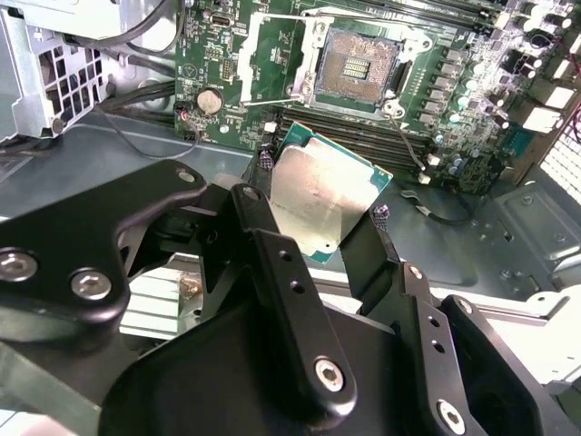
- the cpu depth estimate (centimeters): 15
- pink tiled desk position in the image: Not found
- distance between the spot at pixel (516, 139) and the spot at pixel (320, 193) (centimeters): 26
